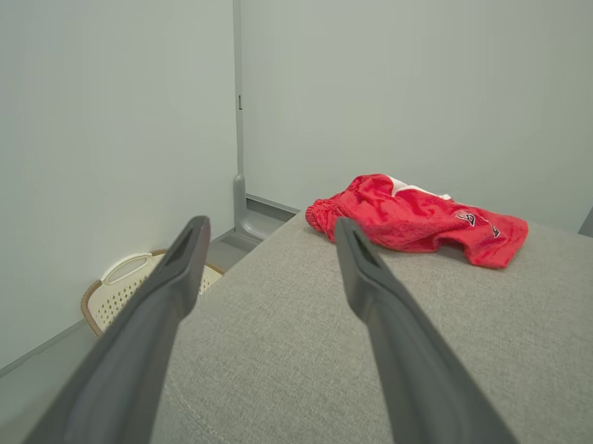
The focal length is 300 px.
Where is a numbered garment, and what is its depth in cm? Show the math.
Location: (413, 219)
Endpoints: (315, 201), (526, 236)
Apparent span = sqrt((526 - 315)^2 + (236 - 201)^2) = 214 px
True span: about 26.1 cm
Distance = focal length * true span / apparent span = 300 * 26.1 / 214 = 36.6 cm
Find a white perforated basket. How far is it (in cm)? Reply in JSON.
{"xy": [105, 297], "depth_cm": 61.1}
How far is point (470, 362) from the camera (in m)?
0.240
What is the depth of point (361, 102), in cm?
79.9
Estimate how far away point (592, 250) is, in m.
0.366
